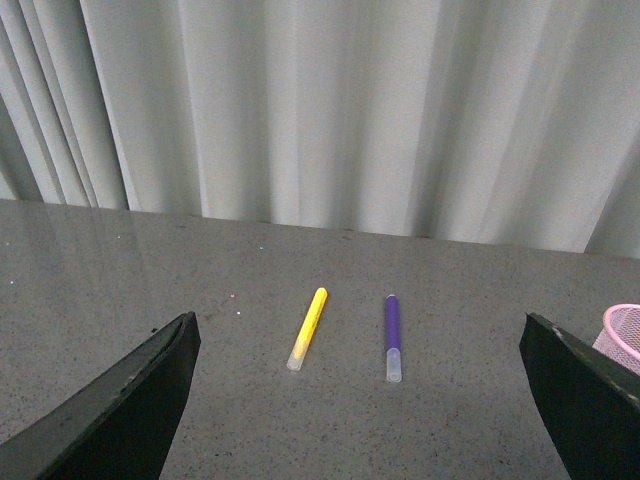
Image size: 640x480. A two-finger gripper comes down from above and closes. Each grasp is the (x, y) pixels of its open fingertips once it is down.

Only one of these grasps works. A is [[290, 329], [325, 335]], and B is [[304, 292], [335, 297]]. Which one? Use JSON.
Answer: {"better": "A", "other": "off_balance"}

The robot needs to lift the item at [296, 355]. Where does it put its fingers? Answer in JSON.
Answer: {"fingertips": [[296, 323], [324, 329]]}

